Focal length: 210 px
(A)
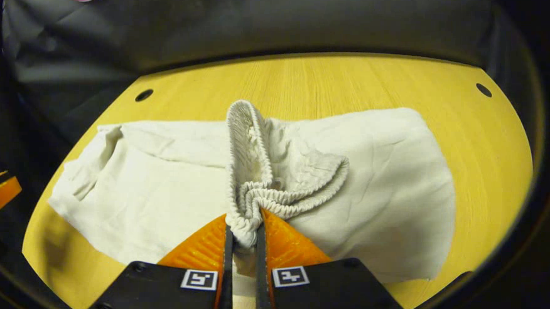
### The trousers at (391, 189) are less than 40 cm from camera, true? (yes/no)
yes

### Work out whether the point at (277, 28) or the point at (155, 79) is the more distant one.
point at (155, 79)

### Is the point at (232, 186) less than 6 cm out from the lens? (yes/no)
no

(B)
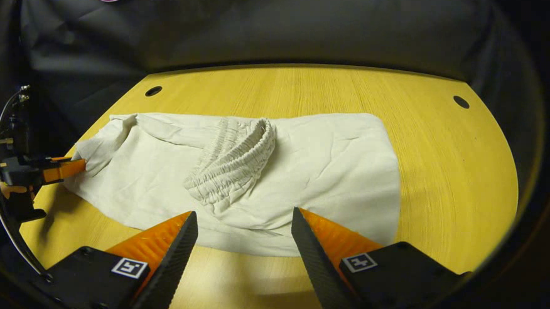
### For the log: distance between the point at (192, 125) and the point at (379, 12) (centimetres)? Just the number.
55.4

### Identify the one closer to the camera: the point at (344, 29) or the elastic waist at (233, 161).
elastic waist at (233, 161)

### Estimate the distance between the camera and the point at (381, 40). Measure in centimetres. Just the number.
40.5

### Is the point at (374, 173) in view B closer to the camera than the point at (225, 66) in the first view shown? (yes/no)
yes

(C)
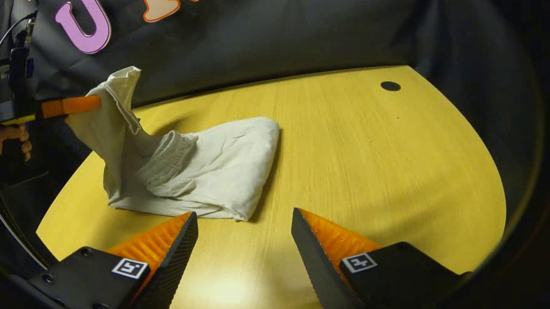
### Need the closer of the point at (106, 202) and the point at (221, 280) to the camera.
point at (221, 280)

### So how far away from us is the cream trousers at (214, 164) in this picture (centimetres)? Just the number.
34.0

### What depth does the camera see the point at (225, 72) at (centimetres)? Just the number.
60.6

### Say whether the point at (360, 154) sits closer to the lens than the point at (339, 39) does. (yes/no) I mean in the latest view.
yes

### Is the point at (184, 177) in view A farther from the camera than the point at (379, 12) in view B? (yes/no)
no

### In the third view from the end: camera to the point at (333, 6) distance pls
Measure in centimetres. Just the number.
31.9

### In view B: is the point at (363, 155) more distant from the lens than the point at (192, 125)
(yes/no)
no

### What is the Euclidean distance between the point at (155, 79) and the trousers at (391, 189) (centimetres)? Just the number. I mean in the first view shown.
58.5

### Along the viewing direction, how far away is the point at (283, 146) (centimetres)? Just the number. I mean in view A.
21.3

